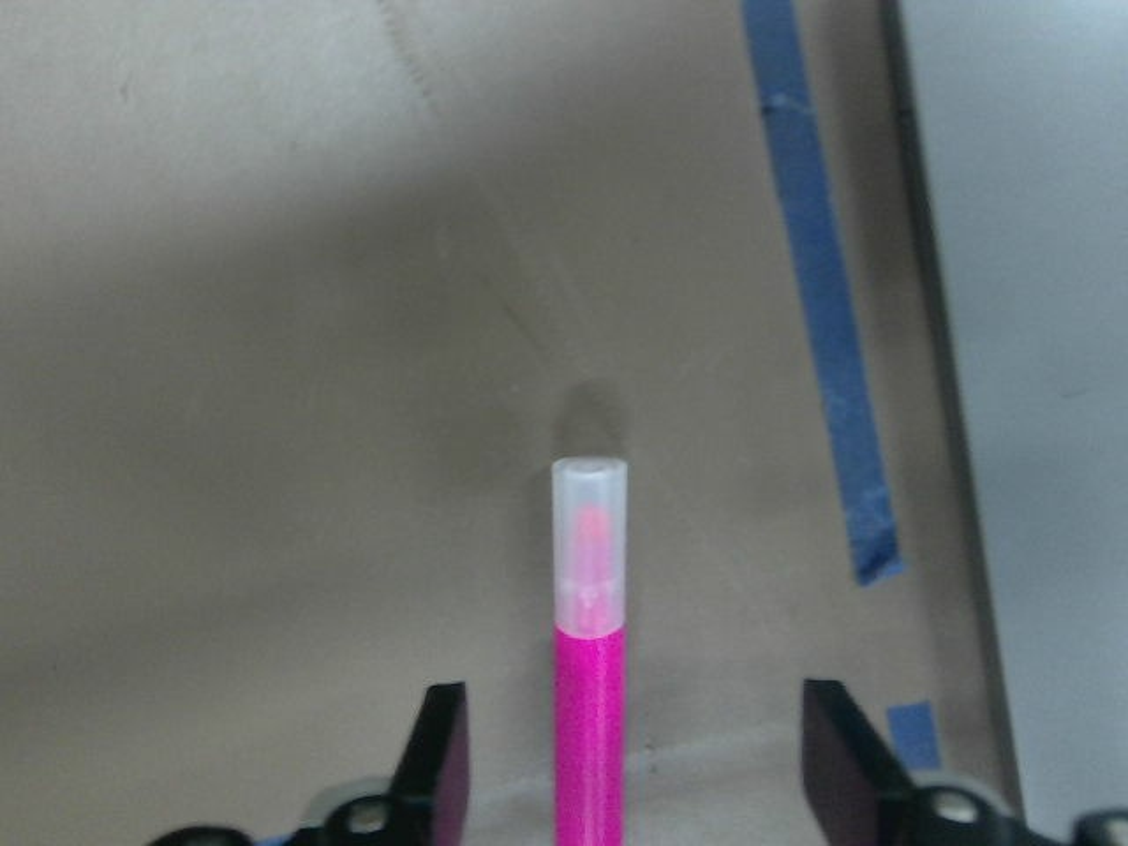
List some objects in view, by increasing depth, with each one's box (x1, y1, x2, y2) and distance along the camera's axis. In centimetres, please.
blue tape strip: [744, 0, 904, 585]; 16.5 cm
pink highlighter: [553, 456, 627, 846]; 18.0 cm
blue tape strip: [887, 701, 941, 770]; 19.8 cm

